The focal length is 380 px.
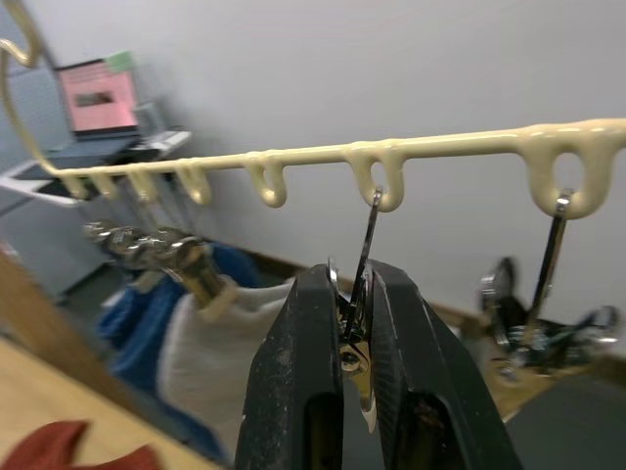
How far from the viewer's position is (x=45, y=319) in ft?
1.48

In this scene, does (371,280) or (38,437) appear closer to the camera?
(371,280)

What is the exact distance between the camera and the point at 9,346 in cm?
46.7

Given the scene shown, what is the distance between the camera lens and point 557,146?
0.287ft

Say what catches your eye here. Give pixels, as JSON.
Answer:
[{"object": "metal clip", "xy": [364, 257]}]

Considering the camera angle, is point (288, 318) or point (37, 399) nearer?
point (288, 318)

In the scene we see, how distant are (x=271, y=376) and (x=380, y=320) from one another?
0.084ft

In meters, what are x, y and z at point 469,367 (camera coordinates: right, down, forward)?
(0.027, 0.023, 0.065)

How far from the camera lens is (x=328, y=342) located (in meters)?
0.07

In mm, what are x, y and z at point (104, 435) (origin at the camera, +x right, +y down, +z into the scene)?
(-191, 183, 343)

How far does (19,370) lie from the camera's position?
430 mm

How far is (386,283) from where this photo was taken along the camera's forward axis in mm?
83

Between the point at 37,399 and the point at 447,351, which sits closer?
the point at 447,351

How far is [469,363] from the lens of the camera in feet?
0.22

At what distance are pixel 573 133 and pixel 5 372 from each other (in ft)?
1.86

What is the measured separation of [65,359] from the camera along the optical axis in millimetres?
471

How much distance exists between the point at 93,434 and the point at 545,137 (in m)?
0.42

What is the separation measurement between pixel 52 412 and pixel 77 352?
124mm
